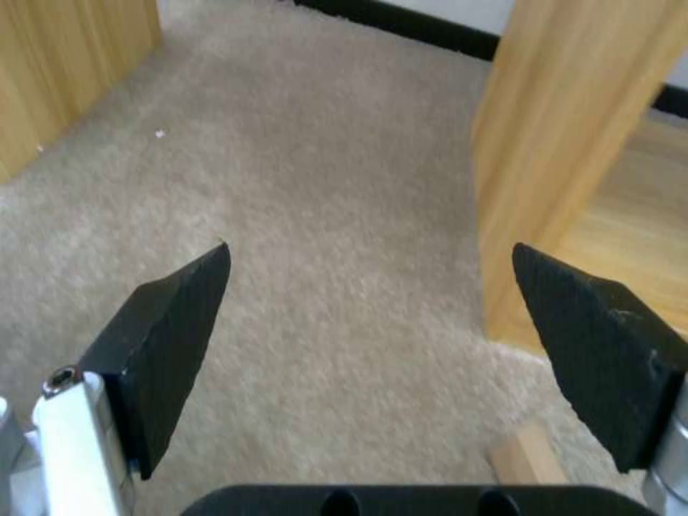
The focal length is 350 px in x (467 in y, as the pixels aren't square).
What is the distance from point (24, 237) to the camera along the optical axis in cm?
43.3

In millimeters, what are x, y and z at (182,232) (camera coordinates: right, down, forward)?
(-223, -26, 471)

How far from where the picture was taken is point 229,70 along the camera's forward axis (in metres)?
0.691

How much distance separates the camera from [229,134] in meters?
0.590

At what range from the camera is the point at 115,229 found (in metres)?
0.458

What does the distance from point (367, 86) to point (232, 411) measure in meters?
0.563

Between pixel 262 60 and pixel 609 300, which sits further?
pixel 262 60

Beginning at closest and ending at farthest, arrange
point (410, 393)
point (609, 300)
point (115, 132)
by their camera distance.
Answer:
point (609, 300) < point (410, 393) < point (115, 132)

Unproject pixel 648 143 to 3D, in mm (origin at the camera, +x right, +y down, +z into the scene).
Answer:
(517, -146, 585)

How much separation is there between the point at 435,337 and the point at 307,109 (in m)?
0.405

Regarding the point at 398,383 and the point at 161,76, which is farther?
the point at 161,76

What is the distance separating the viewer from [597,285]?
9.2 cm

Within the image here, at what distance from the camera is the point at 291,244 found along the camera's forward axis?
488mm

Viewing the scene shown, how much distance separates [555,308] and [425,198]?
48.5 cm

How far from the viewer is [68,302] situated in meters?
0.398

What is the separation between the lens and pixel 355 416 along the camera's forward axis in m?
0.380

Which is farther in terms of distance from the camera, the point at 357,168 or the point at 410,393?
the point at 357,168

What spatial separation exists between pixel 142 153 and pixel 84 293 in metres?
0.203

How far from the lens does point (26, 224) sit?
0.442 m

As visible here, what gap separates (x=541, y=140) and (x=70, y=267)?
1.875 ft

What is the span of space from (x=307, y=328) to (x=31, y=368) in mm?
291

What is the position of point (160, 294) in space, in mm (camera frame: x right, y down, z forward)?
(-49, 7, 91)

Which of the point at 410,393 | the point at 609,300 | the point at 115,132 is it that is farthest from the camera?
the point at 115,132
